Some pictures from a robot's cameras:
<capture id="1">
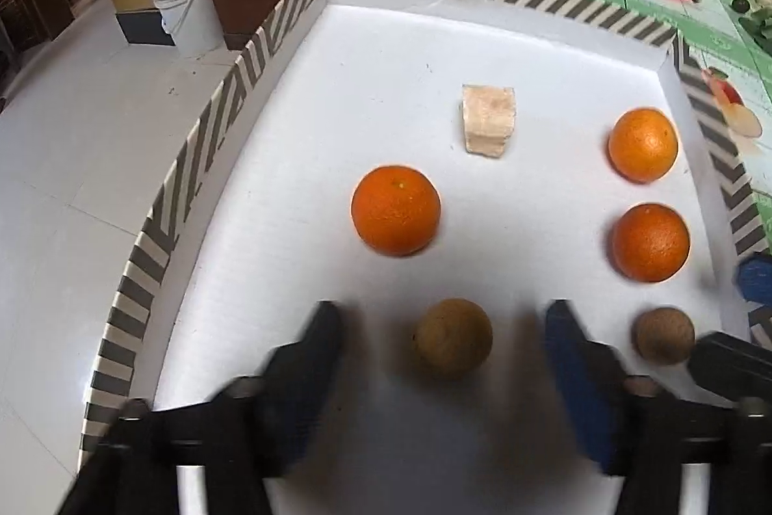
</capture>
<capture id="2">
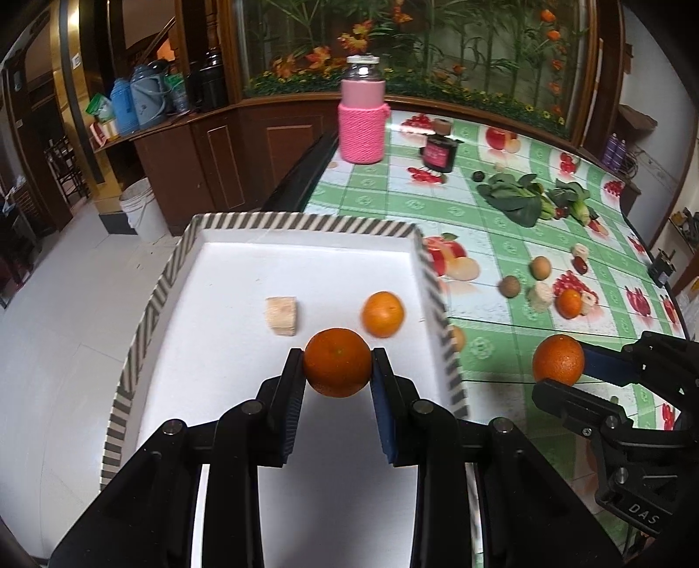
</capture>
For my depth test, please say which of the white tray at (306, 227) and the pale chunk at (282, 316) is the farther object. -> The white tray
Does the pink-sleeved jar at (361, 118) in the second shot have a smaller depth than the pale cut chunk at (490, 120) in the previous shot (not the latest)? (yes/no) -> No
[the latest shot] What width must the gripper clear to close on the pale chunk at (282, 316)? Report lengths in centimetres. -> 2.3 cm
